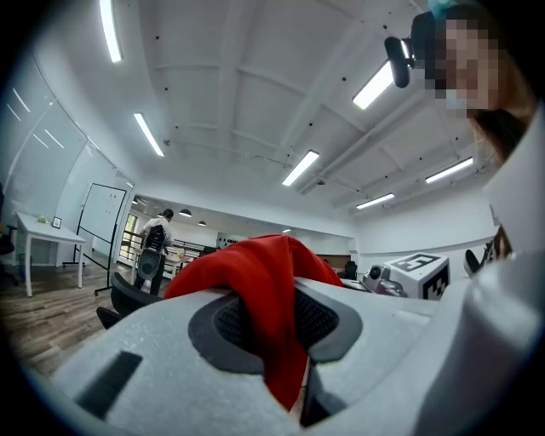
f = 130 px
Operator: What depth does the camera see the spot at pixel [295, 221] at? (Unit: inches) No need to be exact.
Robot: approx. 179in
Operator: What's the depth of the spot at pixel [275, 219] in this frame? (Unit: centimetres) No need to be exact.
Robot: approx. 432cm
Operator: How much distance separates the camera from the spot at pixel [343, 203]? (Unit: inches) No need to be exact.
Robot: approx. 191in
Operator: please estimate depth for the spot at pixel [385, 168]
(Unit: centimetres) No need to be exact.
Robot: approx. 284cm
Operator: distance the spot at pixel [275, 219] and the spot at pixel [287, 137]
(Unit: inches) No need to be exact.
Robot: approx. 100in
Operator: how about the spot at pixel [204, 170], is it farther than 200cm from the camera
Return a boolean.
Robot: true
